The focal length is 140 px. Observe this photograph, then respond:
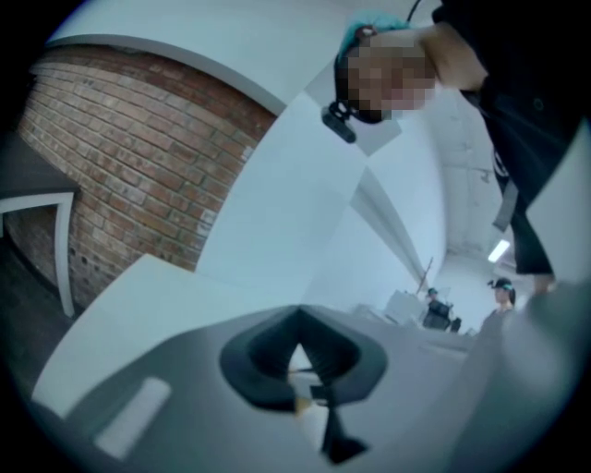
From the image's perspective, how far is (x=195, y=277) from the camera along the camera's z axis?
13.31 inches

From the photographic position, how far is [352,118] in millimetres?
428

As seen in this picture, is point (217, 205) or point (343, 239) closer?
point (217, 205)

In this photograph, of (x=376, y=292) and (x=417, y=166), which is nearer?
(x=417, y=166)

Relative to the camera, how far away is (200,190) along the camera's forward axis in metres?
0.468

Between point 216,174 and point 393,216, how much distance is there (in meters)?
1.139

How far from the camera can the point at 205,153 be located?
1.445ft

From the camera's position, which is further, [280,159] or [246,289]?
[246,289]

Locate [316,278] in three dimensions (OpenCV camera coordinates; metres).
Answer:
(0.123, 0.261, 0.836)

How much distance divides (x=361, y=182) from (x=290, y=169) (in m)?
0.558

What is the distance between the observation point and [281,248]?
46.5 cm

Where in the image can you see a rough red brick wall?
(138, 156)

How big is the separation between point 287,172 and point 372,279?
1225 millimetres

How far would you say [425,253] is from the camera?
1497mm

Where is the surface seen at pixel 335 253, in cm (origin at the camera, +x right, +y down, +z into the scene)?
(24.8, 10.9, 85.7)

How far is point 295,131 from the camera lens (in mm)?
395

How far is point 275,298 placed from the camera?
1.597 ft

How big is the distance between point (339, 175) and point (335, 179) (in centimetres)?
2.7
